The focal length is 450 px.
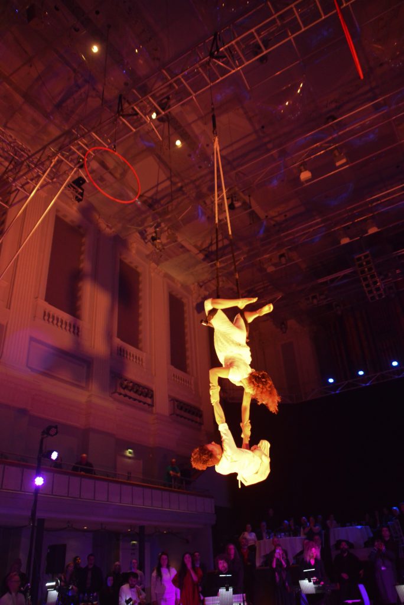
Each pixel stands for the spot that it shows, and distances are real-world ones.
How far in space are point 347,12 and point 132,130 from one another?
4.89 metres

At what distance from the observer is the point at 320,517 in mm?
11461

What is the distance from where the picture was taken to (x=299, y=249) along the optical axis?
50.5 feet

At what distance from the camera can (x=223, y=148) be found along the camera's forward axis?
11.6 meters

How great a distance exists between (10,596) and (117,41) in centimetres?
958

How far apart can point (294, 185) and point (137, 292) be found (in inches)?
222

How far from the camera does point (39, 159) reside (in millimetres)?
9922

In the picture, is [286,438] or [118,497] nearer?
[118,497]

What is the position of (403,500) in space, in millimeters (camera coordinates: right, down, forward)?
(5583, 5469, 12469)

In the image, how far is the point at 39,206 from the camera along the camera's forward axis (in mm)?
11391

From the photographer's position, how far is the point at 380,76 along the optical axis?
983cm

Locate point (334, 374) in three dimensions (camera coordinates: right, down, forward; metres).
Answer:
(4.80, 2.63, 16.39)

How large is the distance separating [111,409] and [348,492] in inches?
292

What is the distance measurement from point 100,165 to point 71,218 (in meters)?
1.70

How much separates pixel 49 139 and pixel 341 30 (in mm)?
6978

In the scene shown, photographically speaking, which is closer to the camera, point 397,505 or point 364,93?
point 364,93

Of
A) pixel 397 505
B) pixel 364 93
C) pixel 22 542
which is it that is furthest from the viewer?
pixel 397 505

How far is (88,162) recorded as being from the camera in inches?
449

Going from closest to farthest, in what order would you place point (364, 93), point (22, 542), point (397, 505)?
point (22, 542) → point (364, 93) → point (397, 505)

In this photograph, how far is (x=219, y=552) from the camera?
40.9 ft

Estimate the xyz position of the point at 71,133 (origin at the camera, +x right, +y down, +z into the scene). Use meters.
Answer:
(-2.96, -3.83, 10.20)

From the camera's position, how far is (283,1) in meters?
8.05

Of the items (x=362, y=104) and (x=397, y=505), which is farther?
(x=397, y=505)
